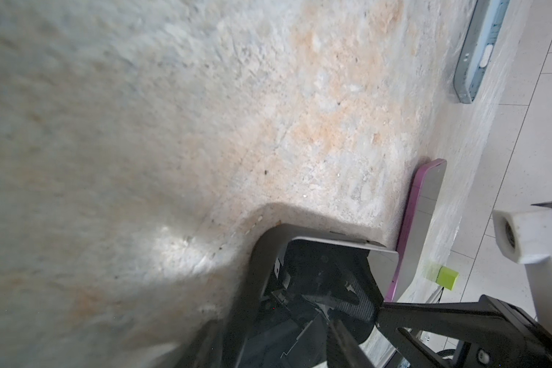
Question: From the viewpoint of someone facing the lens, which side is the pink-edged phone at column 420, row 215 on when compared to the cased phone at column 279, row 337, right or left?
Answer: left

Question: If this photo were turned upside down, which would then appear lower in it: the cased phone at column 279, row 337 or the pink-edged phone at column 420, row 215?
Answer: the pink-edged phone

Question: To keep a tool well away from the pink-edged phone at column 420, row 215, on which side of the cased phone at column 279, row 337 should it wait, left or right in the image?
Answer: left

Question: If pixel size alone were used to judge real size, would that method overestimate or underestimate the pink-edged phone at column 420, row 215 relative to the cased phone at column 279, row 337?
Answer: underestimate

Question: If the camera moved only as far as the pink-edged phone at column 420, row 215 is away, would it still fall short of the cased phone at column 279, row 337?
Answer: no

